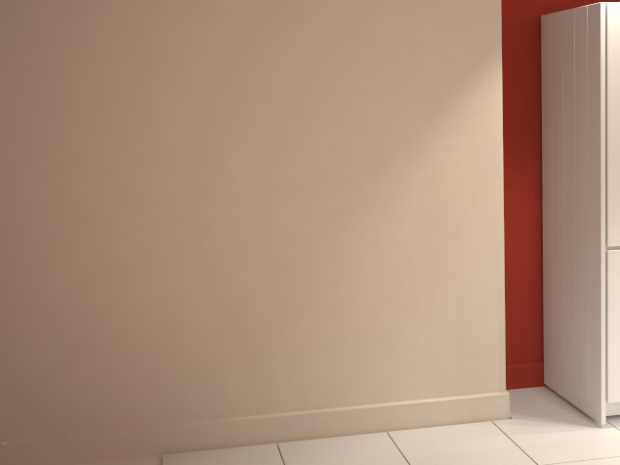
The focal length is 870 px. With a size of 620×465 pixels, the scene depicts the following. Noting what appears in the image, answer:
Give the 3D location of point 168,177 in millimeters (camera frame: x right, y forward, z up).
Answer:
(-727, 4436, 284)

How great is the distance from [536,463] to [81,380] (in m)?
2.33

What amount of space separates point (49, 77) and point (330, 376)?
84.4 inches

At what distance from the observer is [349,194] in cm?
462

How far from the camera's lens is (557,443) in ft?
15.0

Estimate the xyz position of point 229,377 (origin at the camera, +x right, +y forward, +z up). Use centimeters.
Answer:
(-42, 465, -76)

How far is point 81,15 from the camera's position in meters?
4.24

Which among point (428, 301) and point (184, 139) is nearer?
point (184, 139)

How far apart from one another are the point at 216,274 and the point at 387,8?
1662 millimetres

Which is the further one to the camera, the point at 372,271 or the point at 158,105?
the point at 372,271

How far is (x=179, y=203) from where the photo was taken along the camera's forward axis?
4467 millimetres

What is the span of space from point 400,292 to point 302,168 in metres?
0.88

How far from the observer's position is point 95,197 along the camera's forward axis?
14.4 ft

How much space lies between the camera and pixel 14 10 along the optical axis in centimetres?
418

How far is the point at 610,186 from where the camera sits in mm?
4546

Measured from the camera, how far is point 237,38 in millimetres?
4393

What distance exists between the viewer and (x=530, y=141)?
521cm

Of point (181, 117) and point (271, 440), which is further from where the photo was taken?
point (271, 440)

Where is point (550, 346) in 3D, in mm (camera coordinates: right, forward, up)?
(1455, 5300, -686)

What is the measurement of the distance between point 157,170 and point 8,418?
57.8 inches

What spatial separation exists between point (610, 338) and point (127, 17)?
304cm
